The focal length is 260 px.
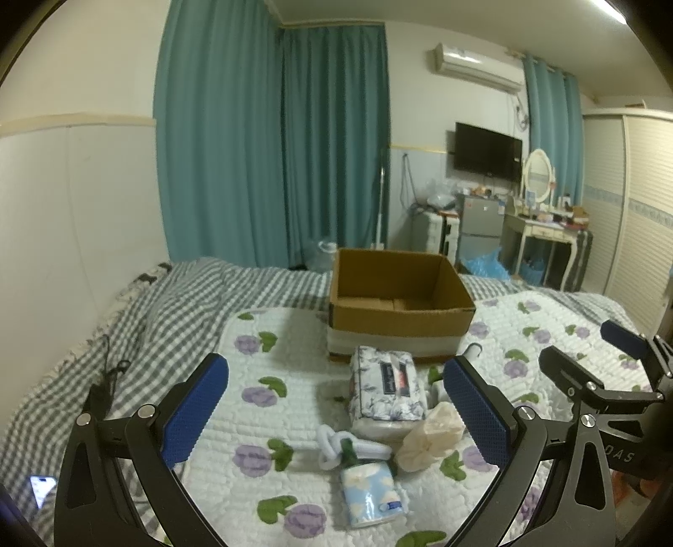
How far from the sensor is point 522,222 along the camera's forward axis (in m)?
1.712

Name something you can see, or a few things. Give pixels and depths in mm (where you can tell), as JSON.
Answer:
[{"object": "grey checked blanket", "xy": [168, 307], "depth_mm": 404}, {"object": "white knotted cord", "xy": [332, 446]}, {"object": "small blue tissue packet", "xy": [370, 494], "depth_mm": 194}, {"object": "floral quilt", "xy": [269, 362], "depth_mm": 385}, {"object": "phone", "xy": [40, 492]}, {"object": "floral tissue pack", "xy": [385, 385], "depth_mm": 282}]

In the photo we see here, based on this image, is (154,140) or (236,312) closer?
(236,312)

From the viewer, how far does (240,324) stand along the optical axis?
441mm

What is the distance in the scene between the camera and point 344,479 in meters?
0.218

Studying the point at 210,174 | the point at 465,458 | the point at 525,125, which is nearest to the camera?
the point at 465,458

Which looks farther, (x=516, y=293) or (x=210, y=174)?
(x=210, y=174)

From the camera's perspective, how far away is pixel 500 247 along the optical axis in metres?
1.956

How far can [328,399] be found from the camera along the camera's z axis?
34.0 cm

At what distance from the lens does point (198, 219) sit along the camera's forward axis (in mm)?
1004

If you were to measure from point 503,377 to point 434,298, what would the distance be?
226mm

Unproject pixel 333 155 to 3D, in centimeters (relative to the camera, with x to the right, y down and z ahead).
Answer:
(0.9, -109.7, 204.2)

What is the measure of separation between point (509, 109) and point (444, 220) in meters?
1.466

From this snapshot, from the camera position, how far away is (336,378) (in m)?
0.375

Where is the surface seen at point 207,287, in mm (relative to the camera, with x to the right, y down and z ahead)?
(-294, 11, 563)

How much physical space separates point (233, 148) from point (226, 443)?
1.362 meters

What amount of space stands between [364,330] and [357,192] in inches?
79.89

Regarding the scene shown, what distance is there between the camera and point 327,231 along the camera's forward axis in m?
2.321
